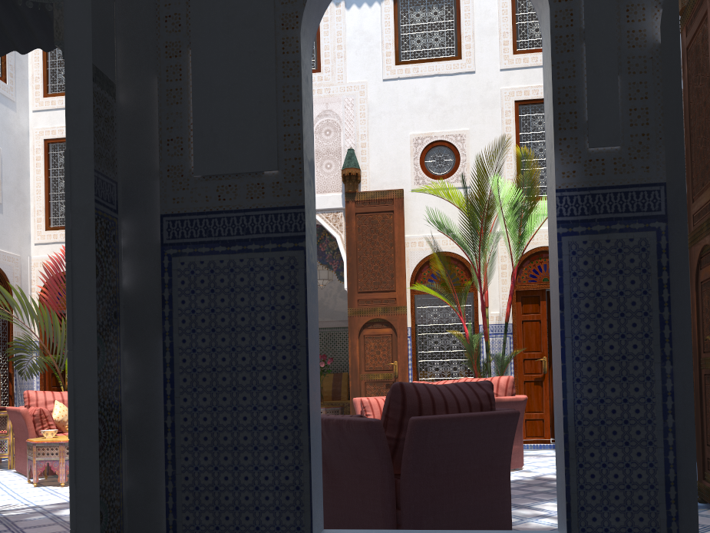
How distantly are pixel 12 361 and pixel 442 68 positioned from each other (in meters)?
5.14

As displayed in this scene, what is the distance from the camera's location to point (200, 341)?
197cm

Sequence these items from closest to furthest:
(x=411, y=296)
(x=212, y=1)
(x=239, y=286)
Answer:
(x=239, y=286) → (x=212, y=1) → (x=411, y=296)

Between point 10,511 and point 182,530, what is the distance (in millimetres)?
2325

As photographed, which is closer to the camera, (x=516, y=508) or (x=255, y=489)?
(x=255, y=489)

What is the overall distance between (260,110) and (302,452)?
1.00 metres

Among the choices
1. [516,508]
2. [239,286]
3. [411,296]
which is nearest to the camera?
[239,286]

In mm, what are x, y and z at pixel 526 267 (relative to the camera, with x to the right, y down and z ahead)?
(1634, 15, 6456)

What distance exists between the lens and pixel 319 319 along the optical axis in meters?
8.99

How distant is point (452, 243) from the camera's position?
6575 millimetres

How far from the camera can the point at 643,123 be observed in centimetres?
189

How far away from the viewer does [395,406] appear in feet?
8.22

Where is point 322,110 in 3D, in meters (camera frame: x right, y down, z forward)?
(-0.32, -1.52, 6.98)

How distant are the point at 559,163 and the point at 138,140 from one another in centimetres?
124

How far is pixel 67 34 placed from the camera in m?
1.86

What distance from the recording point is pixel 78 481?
1.66 metres

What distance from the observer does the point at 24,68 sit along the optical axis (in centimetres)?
747

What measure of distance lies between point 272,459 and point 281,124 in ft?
3.19

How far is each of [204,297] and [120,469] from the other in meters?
0.57

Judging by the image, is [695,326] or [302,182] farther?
[695,326]

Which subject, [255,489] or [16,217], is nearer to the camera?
[255,489]

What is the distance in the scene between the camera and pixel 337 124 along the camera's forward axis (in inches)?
273

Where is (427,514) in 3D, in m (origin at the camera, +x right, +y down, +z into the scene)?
(0.27, 0.92, 2.41)
